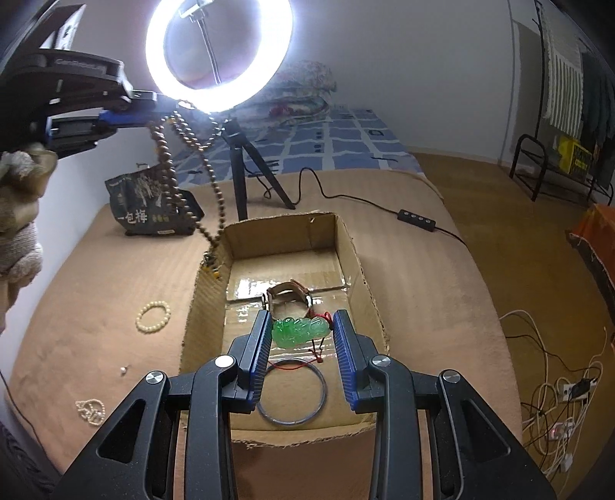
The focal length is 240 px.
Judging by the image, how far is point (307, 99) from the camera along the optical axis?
0.907m

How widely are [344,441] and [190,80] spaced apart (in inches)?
19.80

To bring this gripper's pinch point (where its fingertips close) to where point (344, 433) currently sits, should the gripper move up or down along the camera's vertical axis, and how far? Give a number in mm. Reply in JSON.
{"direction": "down", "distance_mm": 87}

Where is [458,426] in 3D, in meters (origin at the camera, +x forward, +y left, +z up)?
(0.042, -0.043, -0.047)

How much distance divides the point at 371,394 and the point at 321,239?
0.278 metres

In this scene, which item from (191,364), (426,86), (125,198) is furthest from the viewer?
(426,86)

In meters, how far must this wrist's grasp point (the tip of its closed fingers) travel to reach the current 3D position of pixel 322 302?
0.154

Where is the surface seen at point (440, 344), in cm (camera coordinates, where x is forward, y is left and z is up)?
(22.3, -15.6, -10.0)

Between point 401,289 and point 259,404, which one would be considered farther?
point 401,289

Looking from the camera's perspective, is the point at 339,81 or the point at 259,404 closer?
the point at 259,404

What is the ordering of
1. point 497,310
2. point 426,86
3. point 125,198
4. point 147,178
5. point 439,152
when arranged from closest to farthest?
point 147,178, point 125,198, point 497,310, point 426,86, point 439,152

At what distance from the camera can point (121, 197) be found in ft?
1.324

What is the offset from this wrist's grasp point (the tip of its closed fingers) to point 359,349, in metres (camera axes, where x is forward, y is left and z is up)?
(-0.044, -0.021, 0.000)

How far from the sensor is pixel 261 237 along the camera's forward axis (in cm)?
33.1

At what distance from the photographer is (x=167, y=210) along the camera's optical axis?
0.389 metres

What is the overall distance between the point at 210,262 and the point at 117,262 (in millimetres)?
302

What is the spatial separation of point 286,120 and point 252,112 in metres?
0.170

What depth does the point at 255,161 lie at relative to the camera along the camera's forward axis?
0.375 m

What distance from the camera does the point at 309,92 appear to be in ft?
2.875

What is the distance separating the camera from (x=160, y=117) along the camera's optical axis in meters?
0.136

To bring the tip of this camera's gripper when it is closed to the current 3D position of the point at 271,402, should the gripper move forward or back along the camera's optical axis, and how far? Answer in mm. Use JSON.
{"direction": "forward", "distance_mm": 67}

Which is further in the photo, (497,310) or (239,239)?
(497,310)

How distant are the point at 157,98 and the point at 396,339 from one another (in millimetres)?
317

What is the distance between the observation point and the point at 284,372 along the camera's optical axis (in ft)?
0.717

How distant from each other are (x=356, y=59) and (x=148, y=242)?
1.494 metres

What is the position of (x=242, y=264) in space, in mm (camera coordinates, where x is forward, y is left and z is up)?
(335, 87, -13)

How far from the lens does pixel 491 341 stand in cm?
20.9
